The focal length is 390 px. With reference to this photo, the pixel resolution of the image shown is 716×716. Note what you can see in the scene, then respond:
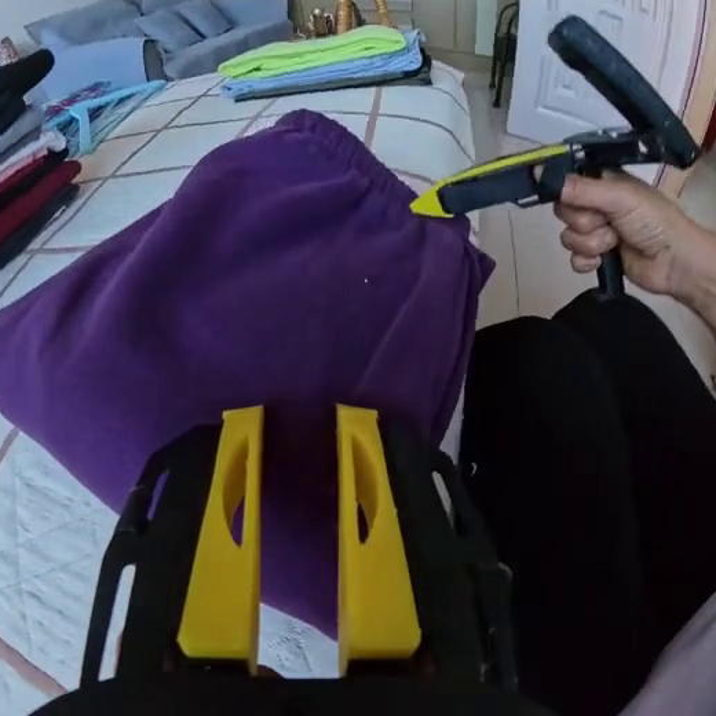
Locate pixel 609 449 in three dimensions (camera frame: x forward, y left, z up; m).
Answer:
(0.306, -0.229, -0.071)

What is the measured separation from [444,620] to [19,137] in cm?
69.4

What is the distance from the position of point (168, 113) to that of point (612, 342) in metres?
1.00

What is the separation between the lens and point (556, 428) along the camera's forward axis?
1.057ft

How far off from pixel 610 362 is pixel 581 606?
0.759 ft

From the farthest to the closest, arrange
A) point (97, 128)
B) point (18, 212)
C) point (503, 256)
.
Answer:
point (503, 256) → point (97, 128) → point (18, 212)

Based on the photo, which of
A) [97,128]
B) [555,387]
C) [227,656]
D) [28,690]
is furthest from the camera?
[97,128]

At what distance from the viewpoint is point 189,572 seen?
0.206 ft

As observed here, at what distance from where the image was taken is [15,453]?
0.24 metres

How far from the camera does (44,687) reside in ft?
0.43

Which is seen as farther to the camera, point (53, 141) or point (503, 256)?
point (503, 256)

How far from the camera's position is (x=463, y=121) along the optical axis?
2.470ft

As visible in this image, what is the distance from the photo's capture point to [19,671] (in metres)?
0.13

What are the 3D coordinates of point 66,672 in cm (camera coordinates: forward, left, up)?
(14.2, 17.9, -19.9)

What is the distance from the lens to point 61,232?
18.61 inches

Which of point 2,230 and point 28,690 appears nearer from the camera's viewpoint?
point 28,690

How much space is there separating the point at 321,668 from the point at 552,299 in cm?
155.8

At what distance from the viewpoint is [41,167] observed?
44.6 cm

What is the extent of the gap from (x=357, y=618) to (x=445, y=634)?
0.02 metres

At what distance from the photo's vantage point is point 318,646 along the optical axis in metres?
0.18

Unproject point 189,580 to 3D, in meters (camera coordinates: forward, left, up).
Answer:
(0.061, 0.032, -0.043)

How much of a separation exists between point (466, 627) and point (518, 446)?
0.30 meters

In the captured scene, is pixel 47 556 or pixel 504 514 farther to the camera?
pixel 504 514
